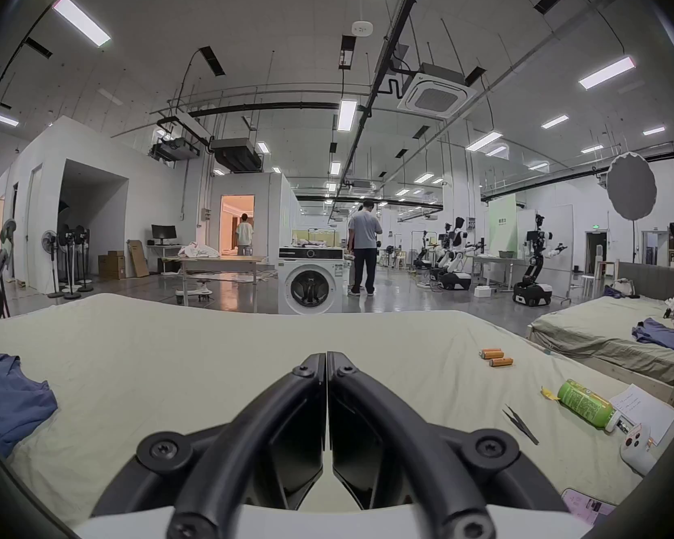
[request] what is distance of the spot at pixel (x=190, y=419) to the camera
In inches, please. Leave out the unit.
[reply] 11.9
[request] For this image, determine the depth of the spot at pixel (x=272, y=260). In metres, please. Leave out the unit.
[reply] 6.808
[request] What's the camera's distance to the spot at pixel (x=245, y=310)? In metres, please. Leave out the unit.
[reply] 2.876
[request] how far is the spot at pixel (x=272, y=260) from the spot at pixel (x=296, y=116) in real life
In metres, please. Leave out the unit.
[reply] 4.919
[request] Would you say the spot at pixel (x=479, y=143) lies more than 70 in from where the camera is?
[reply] Yes
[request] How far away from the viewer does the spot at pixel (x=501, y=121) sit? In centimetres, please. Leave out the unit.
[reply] 524.7
